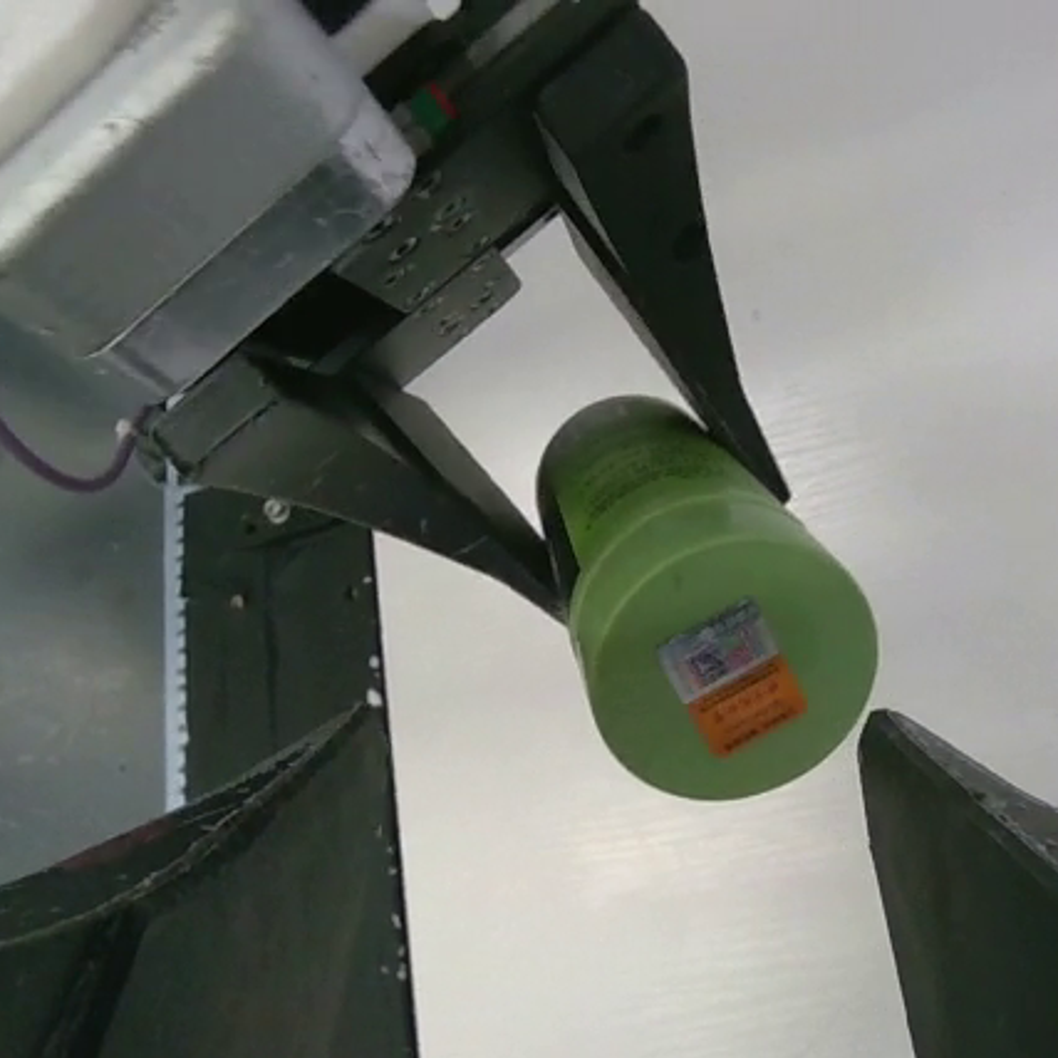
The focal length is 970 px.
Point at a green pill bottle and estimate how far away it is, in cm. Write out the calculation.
Pixel: (724, 633)
Endpoints: (571, 628), (828, 555)
Apparent size = √((828 − 571)² + (628 − 555)²) = 267 px
Physical size ≈ 4.5 cm
Depth = focal length × physical size / apparent size = 970 × 4.5 / 267 = 16.3 cm
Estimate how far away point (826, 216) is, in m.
0.48
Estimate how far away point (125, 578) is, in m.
0.55
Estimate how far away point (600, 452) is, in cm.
20.6
